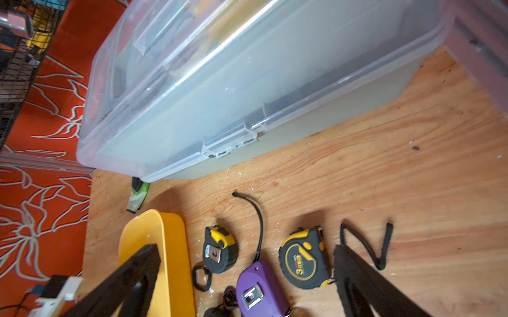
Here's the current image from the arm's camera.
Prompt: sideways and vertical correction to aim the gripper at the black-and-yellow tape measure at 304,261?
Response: right 2.7 inches, then down 4.9 inches

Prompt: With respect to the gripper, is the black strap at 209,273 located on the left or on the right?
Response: left

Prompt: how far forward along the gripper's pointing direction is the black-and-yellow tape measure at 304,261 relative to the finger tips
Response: approx. 3.3 inches

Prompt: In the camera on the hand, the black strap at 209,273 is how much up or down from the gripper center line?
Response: down 9.8 inches

